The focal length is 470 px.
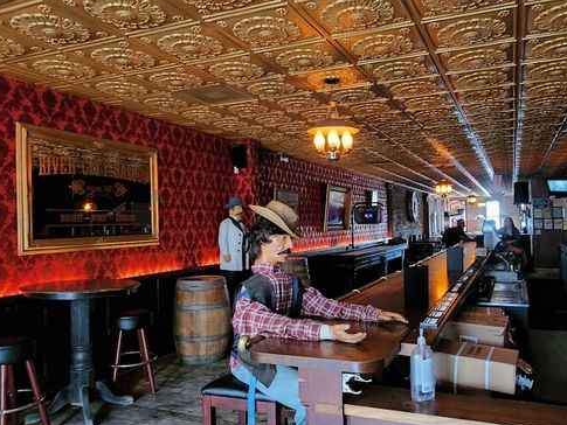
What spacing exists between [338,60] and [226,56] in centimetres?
92

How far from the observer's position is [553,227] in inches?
568

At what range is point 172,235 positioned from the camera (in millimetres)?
6244

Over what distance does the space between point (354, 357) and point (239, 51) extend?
9.01 ft

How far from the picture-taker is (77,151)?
4996 millimetres

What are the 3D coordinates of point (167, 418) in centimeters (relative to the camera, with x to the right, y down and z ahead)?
(-92, 165, 383)

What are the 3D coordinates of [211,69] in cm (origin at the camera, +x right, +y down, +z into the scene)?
(-61, -123, 412)

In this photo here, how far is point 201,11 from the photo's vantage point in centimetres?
302

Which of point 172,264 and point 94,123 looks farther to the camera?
point 172,264

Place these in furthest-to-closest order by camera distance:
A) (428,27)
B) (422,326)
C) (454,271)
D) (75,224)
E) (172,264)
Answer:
(172,264) > (75,224) > (454,271) > (428,27) > (422,326)

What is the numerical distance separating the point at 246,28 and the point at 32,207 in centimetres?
272

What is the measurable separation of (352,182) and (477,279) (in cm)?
781

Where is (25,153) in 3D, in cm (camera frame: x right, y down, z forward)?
(-237, -54, 450)

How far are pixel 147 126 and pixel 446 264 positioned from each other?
3871 millimetres

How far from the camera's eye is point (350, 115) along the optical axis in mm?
5836

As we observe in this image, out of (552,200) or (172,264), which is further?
(552,200)

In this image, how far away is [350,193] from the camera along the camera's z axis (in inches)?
459

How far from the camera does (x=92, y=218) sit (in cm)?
515

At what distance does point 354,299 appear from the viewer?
3.07 m

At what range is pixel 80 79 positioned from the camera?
441 centimetres

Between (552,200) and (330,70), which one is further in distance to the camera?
(552,200)

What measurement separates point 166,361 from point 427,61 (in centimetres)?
424

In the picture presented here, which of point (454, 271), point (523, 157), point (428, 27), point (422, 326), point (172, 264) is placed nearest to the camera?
point (422, 326)
